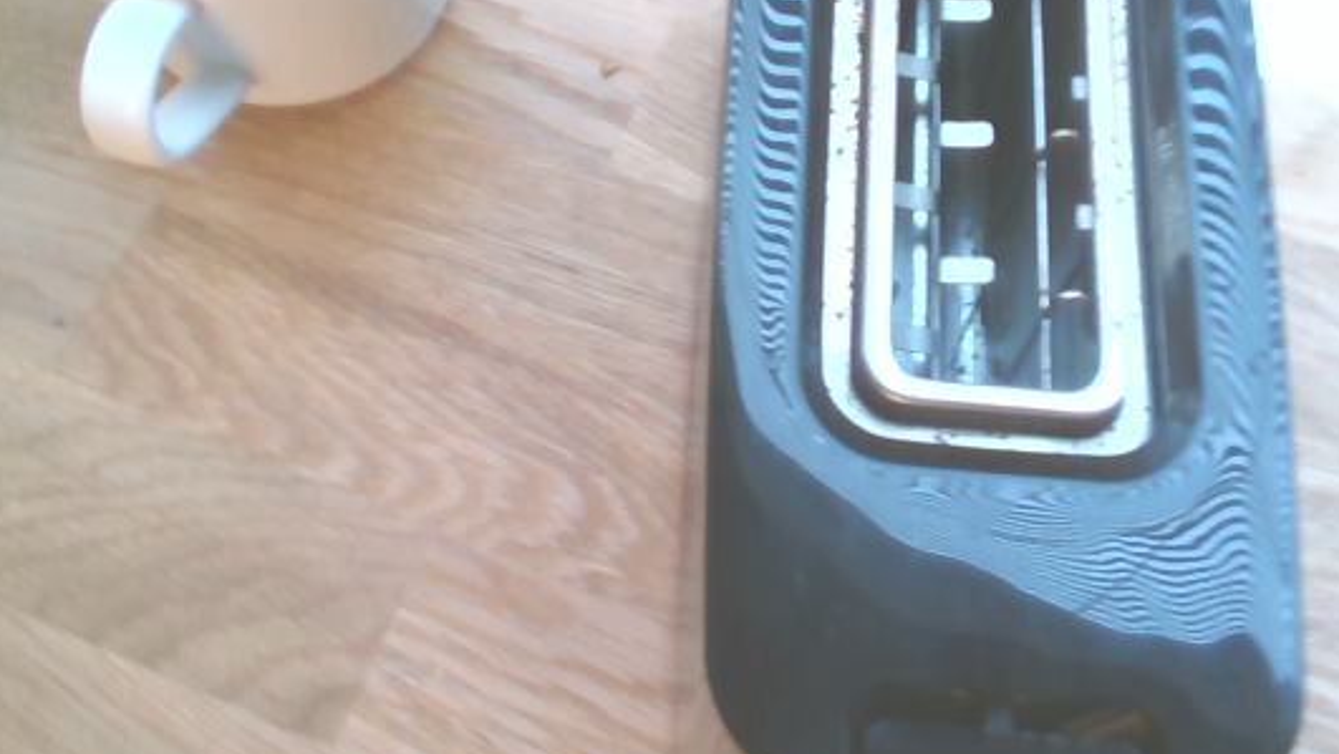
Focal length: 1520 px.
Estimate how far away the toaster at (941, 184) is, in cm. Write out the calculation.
Actual size ~ 8.3 cm
Edges: (719, 184), (1269, 184)
Size in the image = 1269 - 719 = 550 px
Depth = focal length * actual size / size in the image = 1520 * 8.3 / 550 = 22.9 cm
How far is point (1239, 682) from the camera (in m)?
0.199
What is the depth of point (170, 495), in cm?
36.0
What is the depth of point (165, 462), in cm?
36.3
